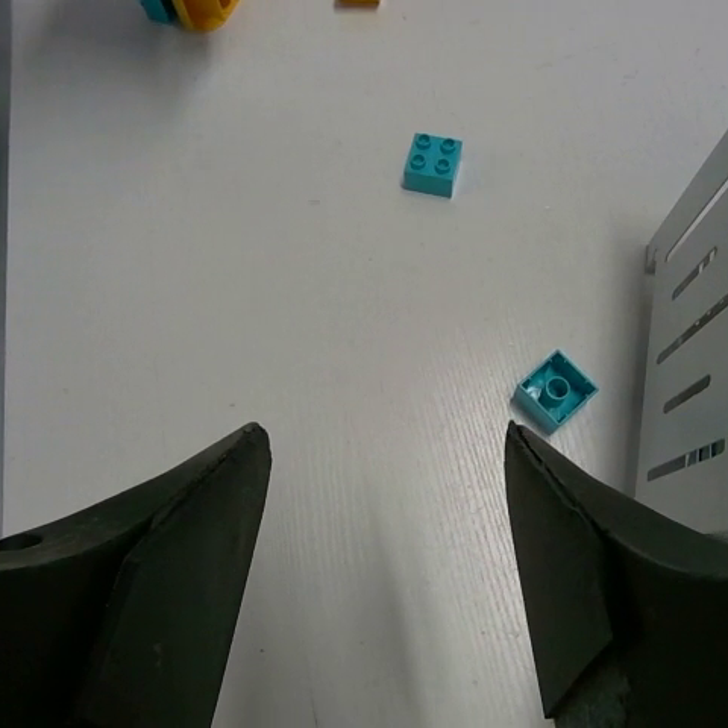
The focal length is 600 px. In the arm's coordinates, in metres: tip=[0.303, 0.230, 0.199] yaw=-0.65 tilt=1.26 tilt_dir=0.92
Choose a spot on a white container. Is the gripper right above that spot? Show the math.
White container: pixel (715, 349)
Spot straight below the gripper: (398, 527)
Error right in the image ~ 0.132 m
Error up in the image ~ 0.060 m
Image right, in the arm's axes = (cos(yaw), sin(yaw)) = (cos(-0.65), sin(-0.65)) = (0.796, -0.605)
Image up, in the arm's axes = (-sin(yaw), cos(yaw)) = (0.605, 0.796)
Move = error right * image right + error up * image up = 0.132 * (0.796, -0.605) + 0.060 * (0.605, 0.796) = (0.141, -0.032) m
Target = tip + move = (0.303, 0.230) + (0.141, -0.032) = (0.444, 0.198) m
Distance to move = sqrt(0.141**2 + (-0.032)**2) = 0.145 m
Lined up (within 0.02 m)? 0.145 >= 0.02, so no
